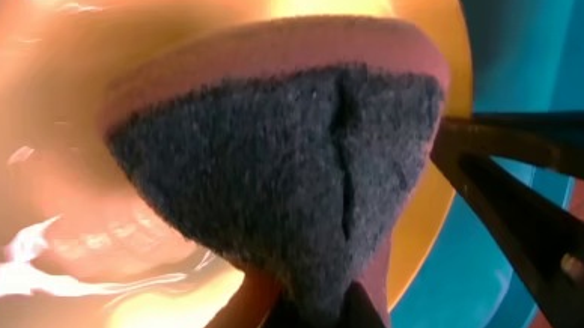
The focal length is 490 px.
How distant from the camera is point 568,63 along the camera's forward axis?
8.96 inches

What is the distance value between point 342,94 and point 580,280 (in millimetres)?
117

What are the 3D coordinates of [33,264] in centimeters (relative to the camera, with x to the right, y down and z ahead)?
(-6.8, 2.6, 13.5)

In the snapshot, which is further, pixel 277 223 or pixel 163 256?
pixel 163 256

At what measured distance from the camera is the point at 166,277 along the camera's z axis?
0.513 feet

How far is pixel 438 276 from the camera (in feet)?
0.82

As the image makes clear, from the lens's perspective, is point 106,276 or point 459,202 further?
point 459,202

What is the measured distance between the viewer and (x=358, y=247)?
7.9 centimetres

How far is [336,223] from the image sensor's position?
7.7 cm

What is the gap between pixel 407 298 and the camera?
0.24 metres

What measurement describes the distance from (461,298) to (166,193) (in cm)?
23.4

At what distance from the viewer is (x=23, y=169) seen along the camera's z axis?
0.407ft

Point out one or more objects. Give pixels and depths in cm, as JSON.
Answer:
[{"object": "sponge", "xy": [274, 175], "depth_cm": 7.4}]

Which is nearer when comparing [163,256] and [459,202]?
[163,256]

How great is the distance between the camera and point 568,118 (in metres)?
0.16

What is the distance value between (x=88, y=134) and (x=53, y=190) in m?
0.02

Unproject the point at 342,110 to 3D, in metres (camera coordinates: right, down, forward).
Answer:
(0.008, -0.008, 0.076)

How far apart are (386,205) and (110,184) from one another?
8.3 cm
